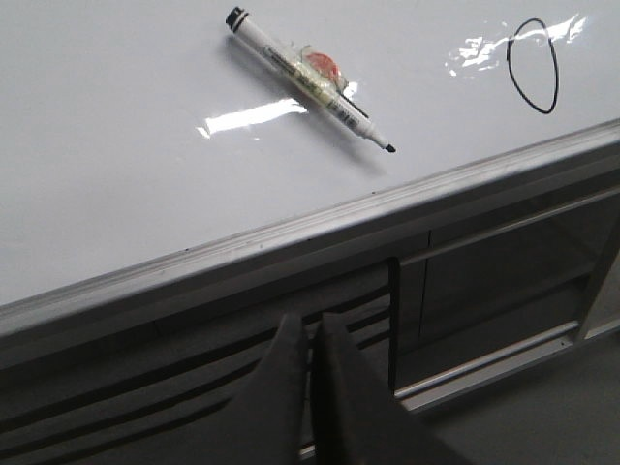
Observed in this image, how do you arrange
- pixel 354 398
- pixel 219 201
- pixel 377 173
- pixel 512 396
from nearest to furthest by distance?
1. pixel 354 398
2. pixel 219 201
3. pixel 377 173
4. pixel 512 396

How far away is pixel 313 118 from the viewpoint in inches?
12.95

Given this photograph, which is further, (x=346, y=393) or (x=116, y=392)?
(x=116, y=392)

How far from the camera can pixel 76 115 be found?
0.292 m

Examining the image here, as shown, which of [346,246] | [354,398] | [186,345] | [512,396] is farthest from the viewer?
[512,396]

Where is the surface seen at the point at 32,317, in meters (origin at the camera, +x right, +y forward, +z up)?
(-0.170, 0.295, -0.064)

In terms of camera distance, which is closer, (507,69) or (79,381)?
(507,69)

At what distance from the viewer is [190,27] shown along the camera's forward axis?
303mm

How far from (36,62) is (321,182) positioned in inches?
7.43

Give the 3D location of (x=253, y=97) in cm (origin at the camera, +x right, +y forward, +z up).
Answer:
(-3.8, 31.7, 7.7)

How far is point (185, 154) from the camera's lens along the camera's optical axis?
310mm

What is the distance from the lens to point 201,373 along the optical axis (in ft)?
1.418

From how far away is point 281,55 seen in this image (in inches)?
11.81

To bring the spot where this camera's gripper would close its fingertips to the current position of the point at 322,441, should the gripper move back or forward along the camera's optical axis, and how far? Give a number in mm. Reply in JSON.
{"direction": "back", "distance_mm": 24}

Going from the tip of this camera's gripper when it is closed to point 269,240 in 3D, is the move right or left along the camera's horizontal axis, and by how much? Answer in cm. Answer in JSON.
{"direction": "left", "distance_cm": 2.8}

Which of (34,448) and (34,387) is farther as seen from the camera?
(34,448)

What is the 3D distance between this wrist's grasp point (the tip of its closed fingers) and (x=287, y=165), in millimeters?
222

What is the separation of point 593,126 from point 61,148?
38.8 cm

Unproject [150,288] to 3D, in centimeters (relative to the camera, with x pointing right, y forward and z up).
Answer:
(-10.4, 31.2, -4.9)

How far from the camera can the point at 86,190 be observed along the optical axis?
297 mm

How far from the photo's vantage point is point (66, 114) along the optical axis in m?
0.290

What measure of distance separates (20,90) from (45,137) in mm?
29

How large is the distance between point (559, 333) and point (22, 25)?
0.728 metres

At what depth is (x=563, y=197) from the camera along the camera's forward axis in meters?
0.477

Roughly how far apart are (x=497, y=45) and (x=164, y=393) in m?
0.399

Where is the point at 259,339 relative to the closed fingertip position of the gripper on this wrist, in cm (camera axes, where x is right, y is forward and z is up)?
(-4.7, 32.1, -8.3)

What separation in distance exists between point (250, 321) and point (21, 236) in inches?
7.65
